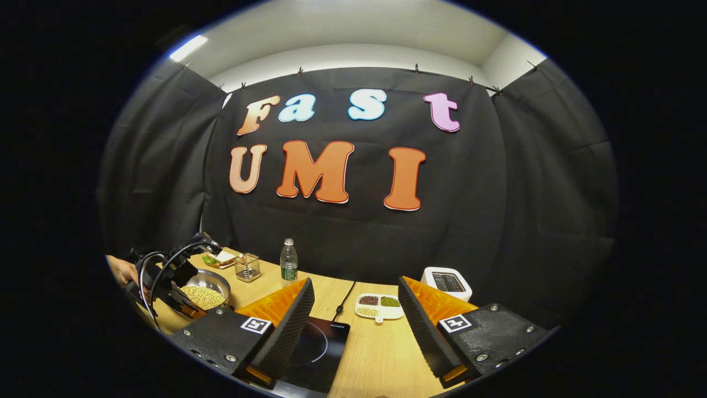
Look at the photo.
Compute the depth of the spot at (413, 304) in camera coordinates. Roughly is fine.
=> From the lens, the spot at (413, 304) is about 9 cm away.
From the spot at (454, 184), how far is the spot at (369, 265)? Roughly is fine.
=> The estimated distance from the spot at (369, 265) to the spot at (454, 184) is 51 cm.
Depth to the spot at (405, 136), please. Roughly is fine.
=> From where the picture was taken, the spot at (405, 136) is about 63 cm away.
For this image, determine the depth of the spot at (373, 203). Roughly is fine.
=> Measured from the camera, the spot at (373, 203) is 69 cm away.
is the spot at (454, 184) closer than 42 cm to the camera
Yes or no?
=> no
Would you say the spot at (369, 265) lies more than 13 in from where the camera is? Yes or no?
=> yes
